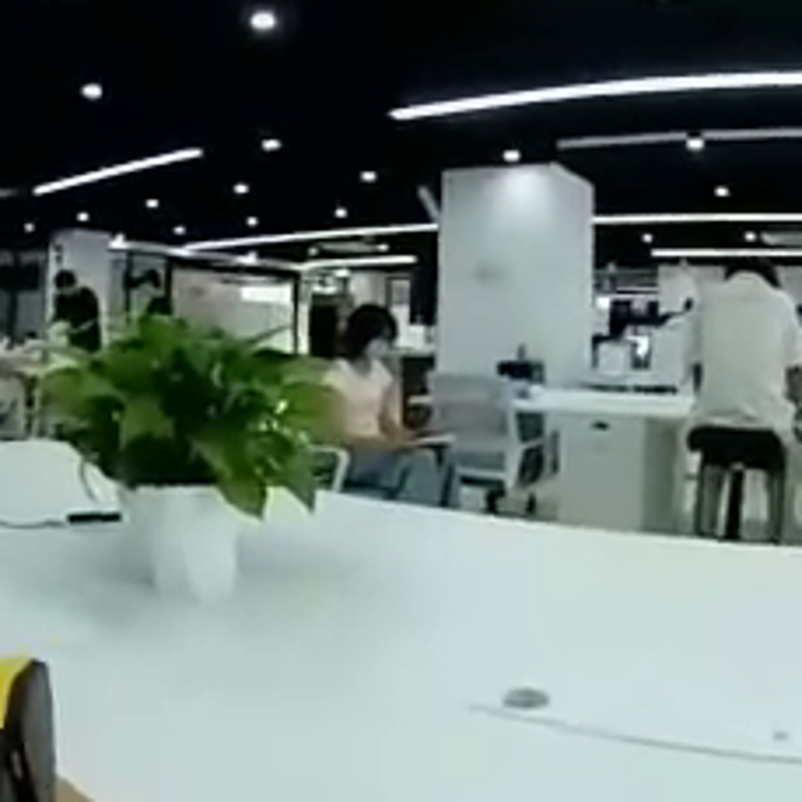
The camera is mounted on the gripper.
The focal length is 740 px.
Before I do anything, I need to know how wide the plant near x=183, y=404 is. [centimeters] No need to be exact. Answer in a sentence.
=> It measures about 18 centimeters.
